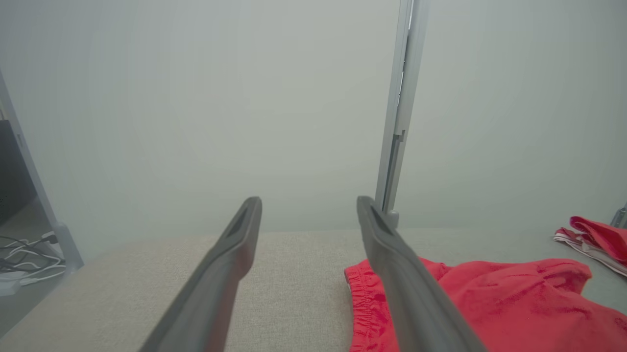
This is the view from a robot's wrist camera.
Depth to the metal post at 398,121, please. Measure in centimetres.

66.2 cm.

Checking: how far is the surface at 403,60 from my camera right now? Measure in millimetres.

602 mm.

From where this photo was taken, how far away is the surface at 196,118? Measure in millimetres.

590 mm.

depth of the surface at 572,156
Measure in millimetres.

740 mm.

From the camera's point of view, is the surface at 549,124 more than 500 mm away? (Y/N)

Y.

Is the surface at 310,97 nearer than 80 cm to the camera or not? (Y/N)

Y.

